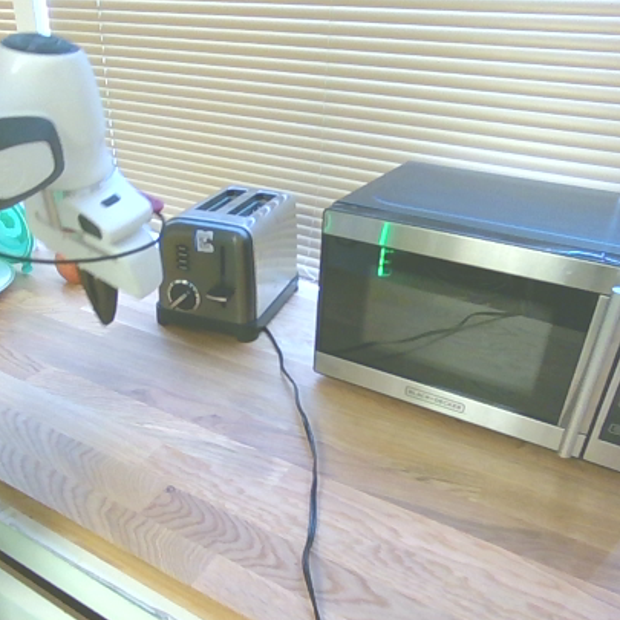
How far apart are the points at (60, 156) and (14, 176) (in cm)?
4.7
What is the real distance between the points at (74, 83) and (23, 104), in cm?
5.0
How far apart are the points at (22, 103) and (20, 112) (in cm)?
1.0
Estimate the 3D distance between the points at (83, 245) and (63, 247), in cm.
4.6
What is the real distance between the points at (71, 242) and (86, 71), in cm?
20.3
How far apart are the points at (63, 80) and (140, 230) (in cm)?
15.8
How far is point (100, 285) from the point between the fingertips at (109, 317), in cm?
7.1
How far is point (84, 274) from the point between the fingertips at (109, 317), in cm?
7.3
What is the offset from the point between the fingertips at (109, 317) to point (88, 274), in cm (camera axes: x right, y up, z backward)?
-1.2, 4.9, 5.7
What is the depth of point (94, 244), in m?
0.668
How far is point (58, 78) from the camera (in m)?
0.533
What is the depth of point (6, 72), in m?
0.516
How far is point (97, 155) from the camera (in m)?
0.601
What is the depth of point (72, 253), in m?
0.706
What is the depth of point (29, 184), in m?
0.544
